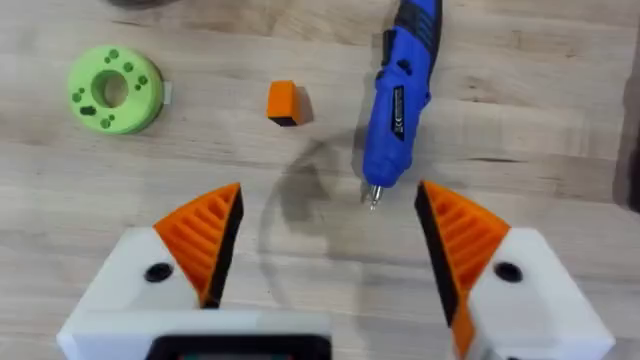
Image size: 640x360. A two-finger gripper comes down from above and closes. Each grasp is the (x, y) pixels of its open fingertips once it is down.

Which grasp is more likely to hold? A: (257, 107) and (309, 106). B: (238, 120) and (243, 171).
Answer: A

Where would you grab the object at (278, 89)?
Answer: [[260, 101], [306, 101]]

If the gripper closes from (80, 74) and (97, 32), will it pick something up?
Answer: No

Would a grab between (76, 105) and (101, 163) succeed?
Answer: No

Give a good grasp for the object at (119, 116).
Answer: [[120, 91], [135, 41]]

